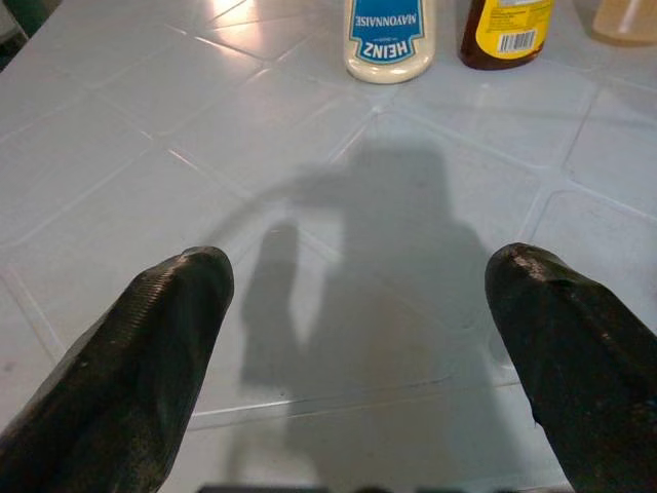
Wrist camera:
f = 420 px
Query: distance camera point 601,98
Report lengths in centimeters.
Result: Roughly 23.8 cm.
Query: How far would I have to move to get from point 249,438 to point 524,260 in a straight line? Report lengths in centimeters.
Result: Estimated: 10.0 cm.
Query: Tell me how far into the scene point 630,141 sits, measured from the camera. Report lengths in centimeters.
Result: Roughly 21.1 cm from the viewpoint.
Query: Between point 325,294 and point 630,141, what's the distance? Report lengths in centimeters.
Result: I get 17.6 cm.
